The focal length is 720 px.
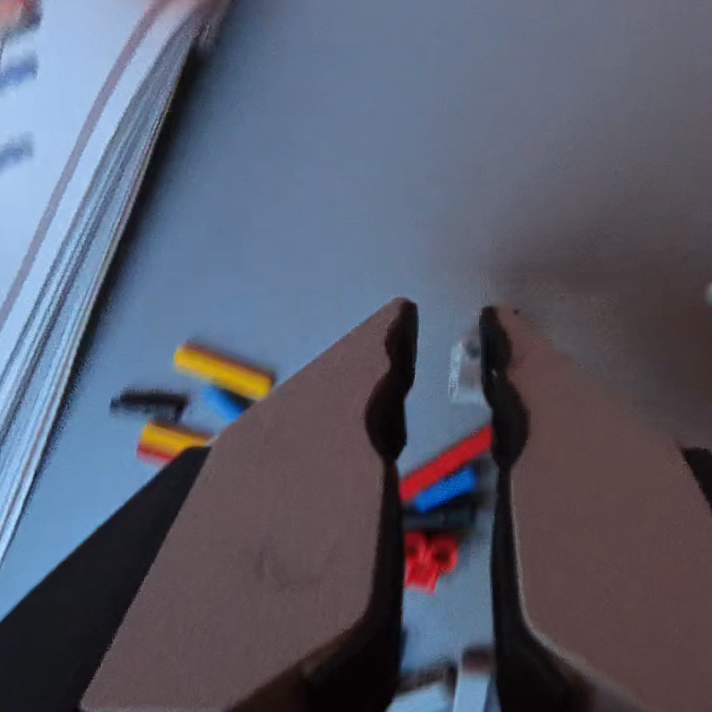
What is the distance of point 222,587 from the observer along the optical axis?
0.255 feet

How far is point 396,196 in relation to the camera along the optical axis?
0.544 ft

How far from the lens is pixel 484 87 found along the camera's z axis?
0.518 feet

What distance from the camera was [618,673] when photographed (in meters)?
0.06

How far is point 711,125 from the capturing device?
0.15 metres
